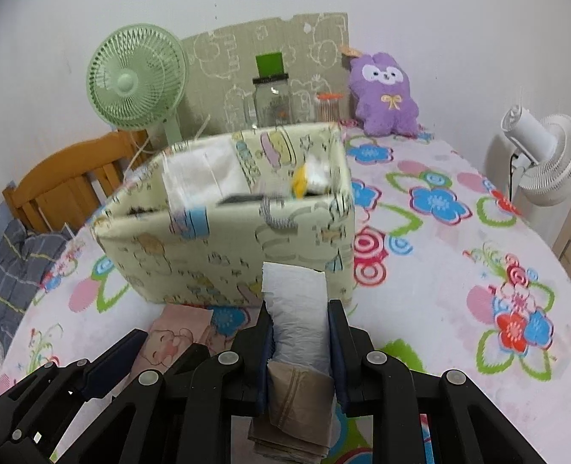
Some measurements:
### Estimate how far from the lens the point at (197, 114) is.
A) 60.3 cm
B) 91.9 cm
A

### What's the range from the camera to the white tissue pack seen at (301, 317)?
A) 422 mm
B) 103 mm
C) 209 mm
B

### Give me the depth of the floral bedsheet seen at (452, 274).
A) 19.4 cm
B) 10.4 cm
A

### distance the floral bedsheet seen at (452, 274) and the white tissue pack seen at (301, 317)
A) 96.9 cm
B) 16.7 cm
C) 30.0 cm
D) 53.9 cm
B

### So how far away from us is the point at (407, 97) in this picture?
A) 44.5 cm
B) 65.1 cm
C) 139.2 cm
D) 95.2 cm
A

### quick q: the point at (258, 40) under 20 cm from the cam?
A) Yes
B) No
B

